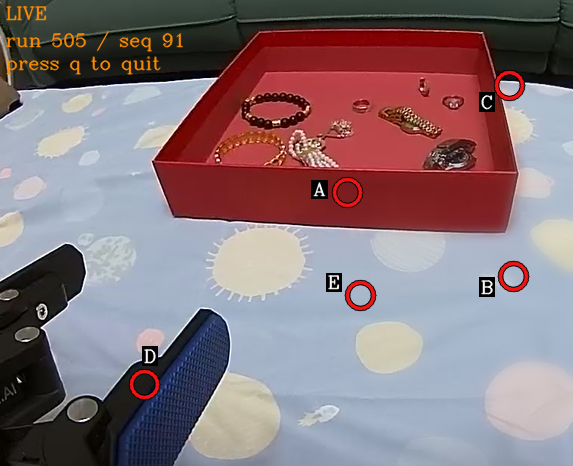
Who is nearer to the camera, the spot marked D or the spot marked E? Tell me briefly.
the spot marked D
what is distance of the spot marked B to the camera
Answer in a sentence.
The camera is 25.0 centimeters from the spot marked B.
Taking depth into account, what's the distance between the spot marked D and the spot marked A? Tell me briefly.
approx 21.3 centimeters
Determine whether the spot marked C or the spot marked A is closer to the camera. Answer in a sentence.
The spot marked A sits closer.
